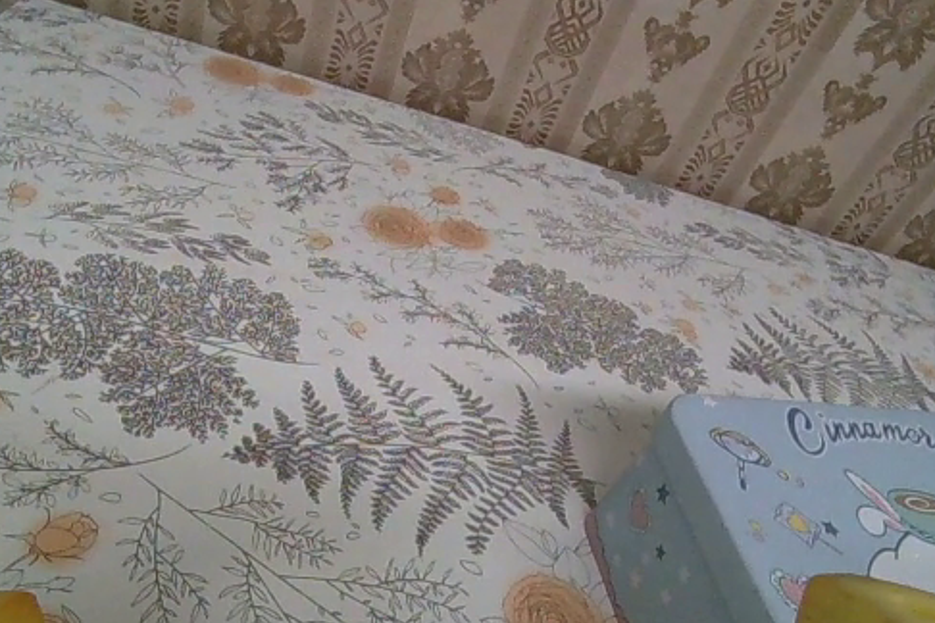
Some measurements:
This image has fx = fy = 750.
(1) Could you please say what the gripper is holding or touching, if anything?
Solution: The gripper doesn't appear to be holding anything, though one yellow tip overlaps the box in view, so I can't tell whether it is touching it.
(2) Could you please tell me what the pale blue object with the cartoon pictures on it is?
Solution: It looks like a box or tin with rounded corners, decorated with cartoon designs.
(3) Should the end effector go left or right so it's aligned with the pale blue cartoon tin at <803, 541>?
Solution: Right.
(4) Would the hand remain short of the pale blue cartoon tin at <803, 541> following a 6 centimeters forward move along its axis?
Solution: Yes.
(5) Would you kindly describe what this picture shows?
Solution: A pale blue cartoon-decorated box sits at the lower right on a white surface printed with ferns, leafy sprigs and orange flowers, with a brown and beige striped, floral pattern behind it and yellow gripper tips at the bottom edge.
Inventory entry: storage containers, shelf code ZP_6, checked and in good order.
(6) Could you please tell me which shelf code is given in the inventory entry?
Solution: The shelf code given is ZP_6.
